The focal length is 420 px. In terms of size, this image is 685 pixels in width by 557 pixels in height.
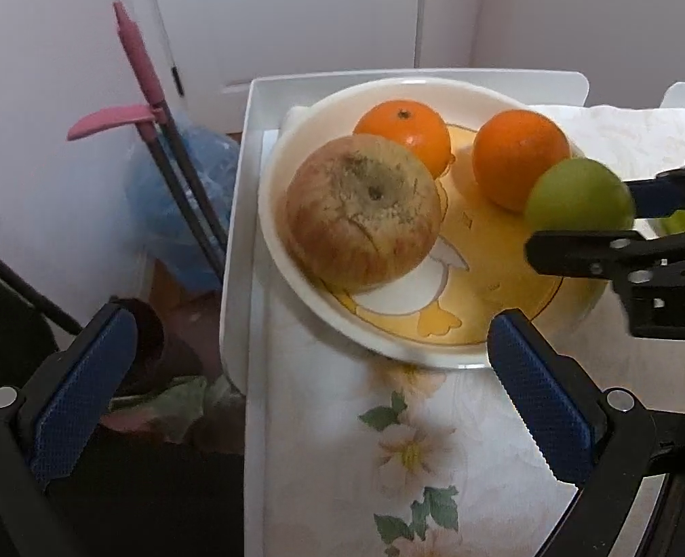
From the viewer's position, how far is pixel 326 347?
19.9 centimetres

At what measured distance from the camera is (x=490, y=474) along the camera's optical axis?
0.170m

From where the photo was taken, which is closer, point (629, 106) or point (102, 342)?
point (102, 342)

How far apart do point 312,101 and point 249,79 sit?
1038 millimetres

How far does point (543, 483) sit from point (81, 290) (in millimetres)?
848

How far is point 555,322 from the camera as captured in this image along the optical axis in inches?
7.01

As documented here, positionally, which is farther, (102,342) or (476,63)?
(476,63)

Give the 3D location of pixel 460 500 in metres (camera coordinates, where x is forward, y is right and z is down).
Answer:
(0.165, 0.053, 0.103)

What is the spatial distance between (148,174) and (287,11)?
2.009 ft

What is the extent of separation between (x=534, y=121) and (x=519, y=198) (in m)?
0.046

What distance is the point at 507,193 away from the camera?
211mm

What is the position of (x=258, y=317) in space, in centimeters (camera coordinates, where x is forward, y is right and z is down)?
(20.6, -4.2, 2.0)

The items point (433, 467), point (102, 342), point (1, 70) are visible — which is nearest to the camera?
point (102, 342)

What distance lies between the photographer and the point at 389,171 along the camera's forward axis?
0.174 m

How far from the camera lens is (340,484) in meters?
0.168

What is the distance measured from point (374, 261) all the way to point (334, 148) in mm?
52

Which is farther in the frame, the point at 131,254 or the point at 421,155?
the point at 131,254

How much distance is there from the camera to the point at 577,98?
0.922 ft

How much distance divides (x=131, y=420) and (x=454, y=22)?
1.254 m

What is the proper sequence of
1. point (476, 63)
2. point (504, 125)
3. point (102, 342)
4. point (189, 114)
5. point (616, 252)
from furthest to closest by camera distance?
point (189, 114) > point (476, 63) > point (504, 125) > point (616, 252) > point (102, 342)

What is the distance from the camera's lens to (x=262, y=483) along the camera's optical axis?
0.551 ft

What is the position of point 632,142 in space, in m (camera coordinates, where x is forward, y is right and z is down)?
(0.273, 0.245, -0.097)

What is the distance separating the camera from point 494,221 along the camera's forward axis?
0.233m
